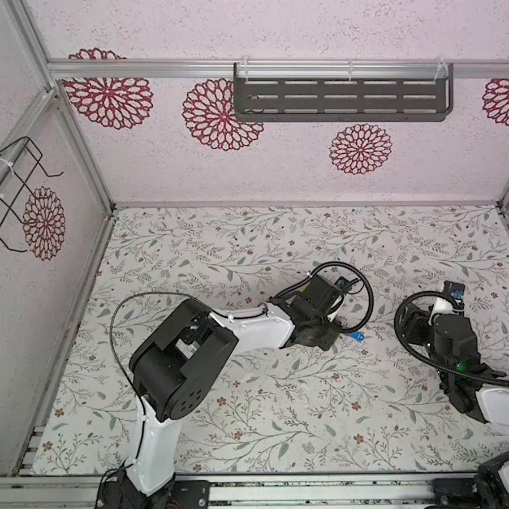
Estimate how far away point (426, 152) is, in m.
1.16
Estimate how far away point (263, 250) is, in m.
1.13
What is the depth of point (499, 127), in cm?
109.4
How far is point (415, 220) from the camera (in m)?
1.21
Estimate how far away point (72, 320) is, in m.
1.05
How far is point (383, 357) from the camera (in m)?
0.94
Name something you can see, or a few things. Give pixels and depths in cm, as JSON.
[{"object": "thin black left cable", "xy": [130, 302], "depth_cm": 102.9}]
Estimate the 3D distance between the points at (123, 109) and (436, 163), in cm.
84.4
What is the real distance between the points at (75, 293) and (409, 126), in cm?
97.5
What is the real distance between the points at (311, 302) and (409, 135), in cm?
59.4
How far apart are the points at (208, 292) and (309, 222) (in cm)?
35.1
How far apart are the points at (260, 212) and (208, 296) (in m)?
0.32
